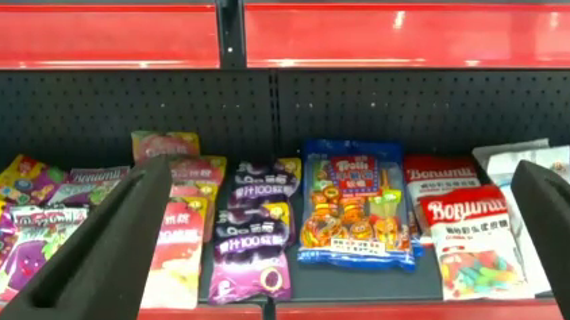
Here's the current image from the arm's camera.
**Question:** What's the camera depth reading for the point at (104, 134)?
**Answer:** The point at (104, 134) lies at roughly 76.4 cm from the camera.

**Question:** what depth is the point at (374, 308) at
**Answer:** The range from the camera to the point at (374, 308) is 56.0 cm.

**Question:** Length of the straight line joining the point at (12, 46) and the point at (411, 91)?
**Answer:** The point at (12, 46) and the point at (411, 91) are 55.0 cm apart.

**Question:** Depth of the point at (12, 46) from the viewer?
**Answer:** The point at (12, 46) lies at roughly 31.0 cm from the camera.

